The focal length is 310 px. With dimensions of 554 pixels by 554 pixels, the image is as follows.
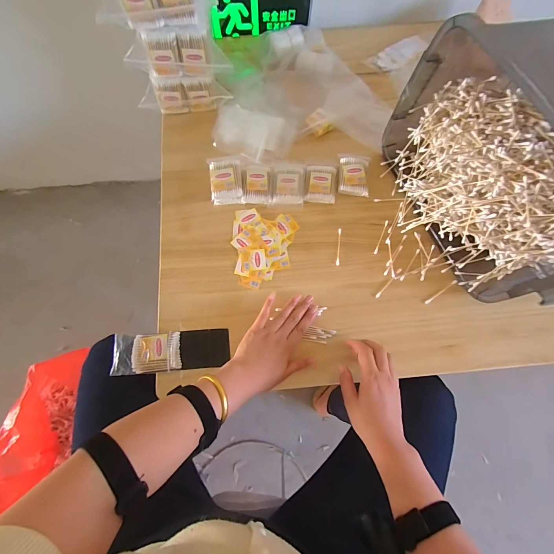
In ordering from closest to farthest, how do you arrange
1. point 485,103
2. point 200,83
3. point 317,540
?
point 317,540, point 485,103, point 200,83

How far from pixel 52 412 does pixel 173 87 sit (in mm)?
789

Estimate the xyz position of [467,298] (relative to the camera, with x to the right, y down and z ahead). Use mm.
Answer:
(317, 36, 509)

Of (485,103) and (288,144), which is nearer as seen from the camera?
(485,103)

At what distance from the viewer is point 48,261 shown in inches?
41.61

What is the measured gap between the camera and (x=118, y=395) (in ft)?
1.570

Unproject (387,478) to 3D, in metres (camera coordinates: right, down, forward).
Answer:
(0.130, 0.237, 0.359)

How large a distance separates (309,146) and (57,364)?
842 millimetres

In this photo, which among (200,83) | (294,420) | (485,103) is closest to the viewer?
(485,103)

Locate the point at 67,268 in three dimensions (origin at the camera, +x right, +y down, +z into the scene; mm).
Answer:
(-715, -29, 1043)

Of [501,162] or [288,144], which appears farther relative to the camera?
[288,144]

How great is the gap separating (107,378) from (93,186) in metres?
0.852

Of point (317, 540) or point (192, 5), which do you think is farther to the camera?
point (192, 5)

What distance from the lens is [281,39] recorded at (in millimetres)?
630

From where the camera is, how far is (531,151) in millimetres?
423

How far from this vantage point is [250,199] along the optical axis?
56.8 centimetres

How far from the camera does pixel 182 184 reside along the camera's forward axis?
0.597m

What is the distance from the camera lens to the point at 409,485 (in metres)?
0.348

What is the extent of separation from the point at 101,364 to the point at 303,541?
0.400 m

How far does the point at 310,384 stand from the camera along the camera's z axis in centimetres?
50.5

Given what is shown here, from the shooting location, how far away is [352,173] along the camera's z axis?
1.907ft

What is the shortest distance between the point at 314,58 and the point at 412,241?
438 mm

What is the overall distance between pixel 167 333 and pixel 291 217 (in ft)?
0.979
